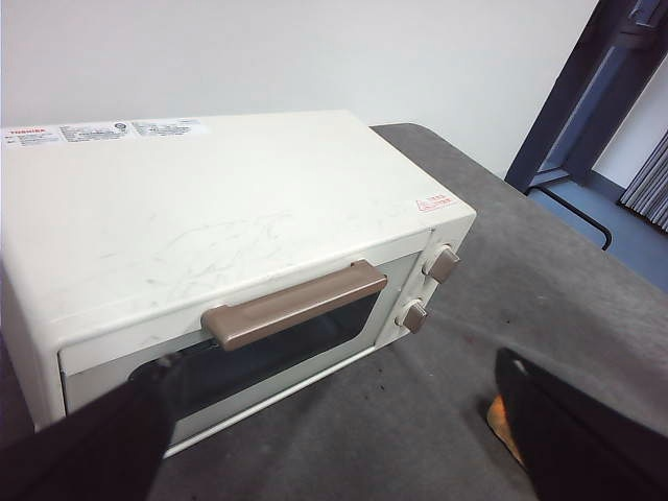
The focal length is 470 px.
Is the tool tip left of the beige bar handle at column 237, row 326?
No
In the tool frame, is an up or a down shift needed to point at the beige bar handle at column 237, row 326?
Down
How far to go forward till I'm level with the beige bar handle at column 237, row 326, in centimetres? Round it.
Around 14 cm
